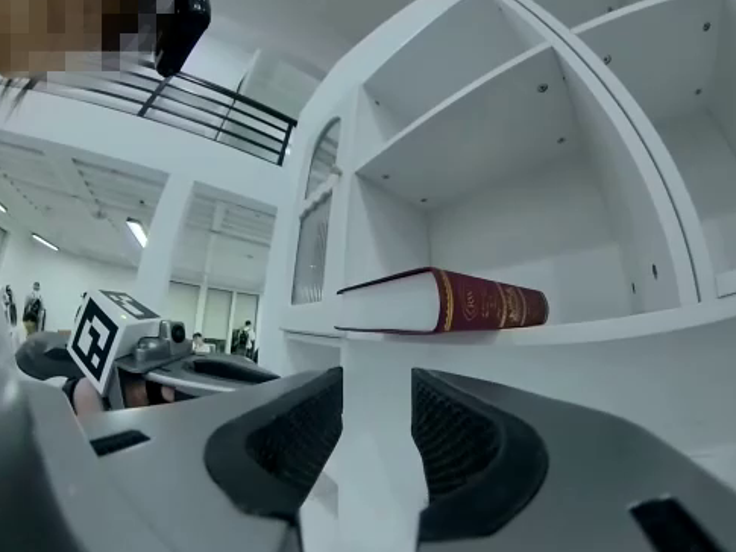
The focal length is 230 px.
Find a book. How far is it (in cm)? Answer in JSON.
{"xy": [421, 302], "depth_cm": 16.1}
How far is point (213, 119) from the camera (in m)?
2.03
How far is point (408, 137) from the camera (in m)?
0.35
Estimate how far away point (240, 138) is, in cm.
211.0
